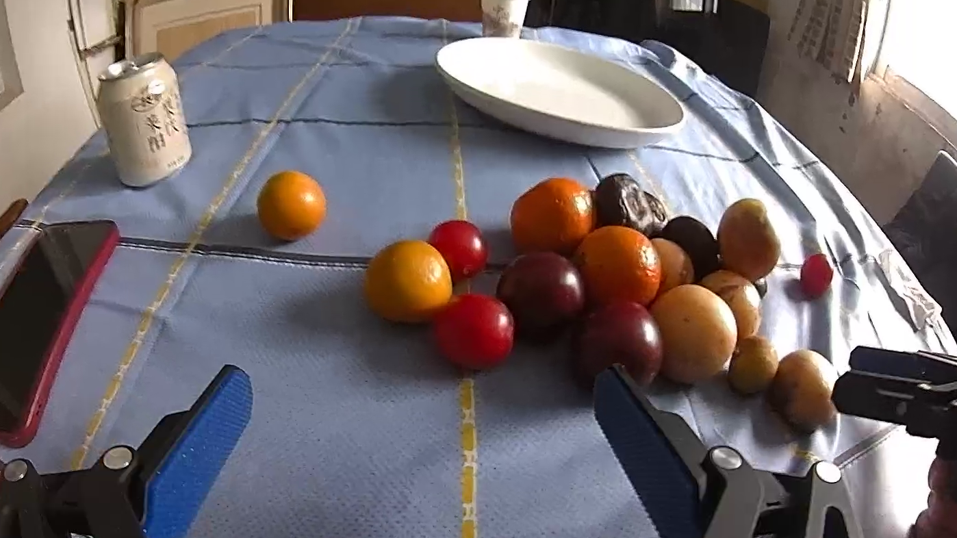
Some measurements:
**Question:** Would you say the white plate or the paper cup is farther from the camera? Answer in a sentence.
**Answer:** The paper cup is further away.

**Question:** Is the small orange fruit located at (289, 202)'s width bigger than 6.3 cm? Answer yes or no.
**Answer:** no

